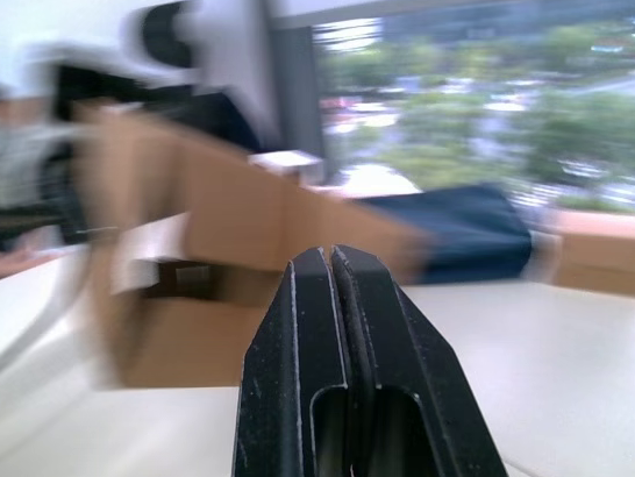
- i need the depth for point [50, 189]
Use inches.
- 9.5 in.
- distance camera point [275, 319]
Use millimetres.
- 72 mm.
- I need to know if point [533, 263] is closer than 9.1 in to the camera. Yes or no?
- No.
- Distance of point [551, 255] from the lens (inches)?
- 20.6 in.
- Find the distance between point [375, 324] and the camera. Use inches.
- 2.7 in.
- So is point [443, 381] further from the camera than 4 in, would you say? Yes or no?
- No.
